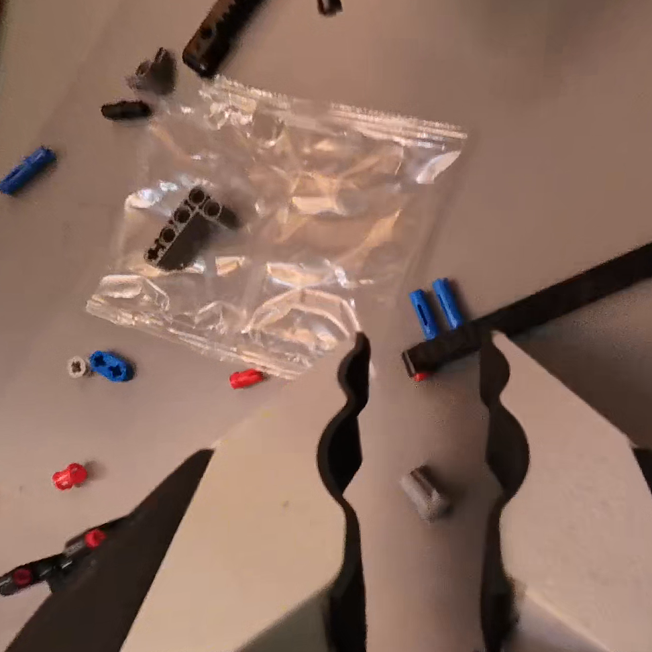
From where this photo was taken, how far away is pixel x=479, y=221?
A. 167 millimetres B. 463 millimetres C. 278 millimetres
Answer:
A
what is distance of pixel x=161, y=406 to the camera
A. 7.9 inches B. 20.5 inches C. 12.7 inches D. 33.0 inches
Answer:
A
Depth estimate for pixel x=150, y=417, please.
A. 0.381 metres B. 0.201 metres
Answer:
B
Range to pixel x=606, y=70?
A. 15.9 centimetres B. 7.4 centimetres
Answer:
A
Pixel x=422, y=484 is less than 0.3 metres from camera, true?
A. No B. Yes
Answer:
B
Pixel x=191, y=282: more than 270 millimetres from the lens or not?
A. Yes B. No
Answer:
B
